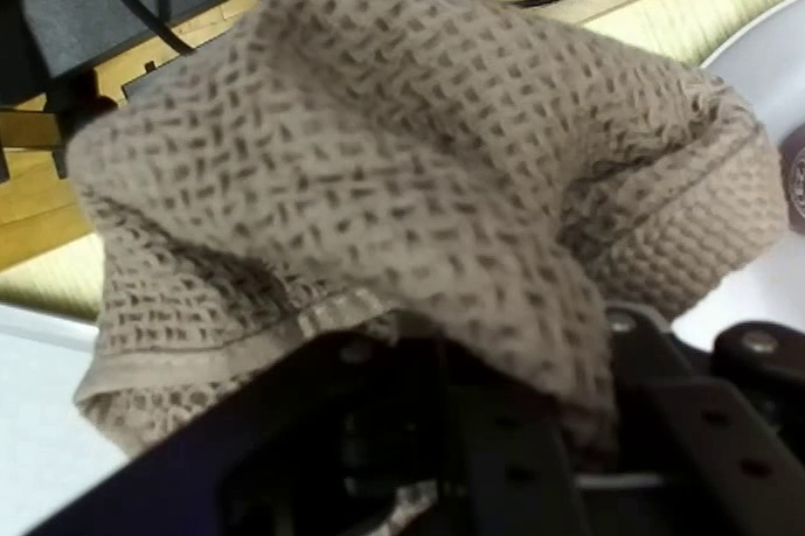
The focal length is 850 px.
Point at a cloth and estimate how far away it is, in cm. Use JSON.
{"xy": [383, 160], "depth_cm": 12.6}
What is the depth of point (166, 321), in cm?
14.8
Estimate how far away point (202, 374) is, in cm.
14.6
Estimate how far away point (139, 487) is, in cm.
9.3
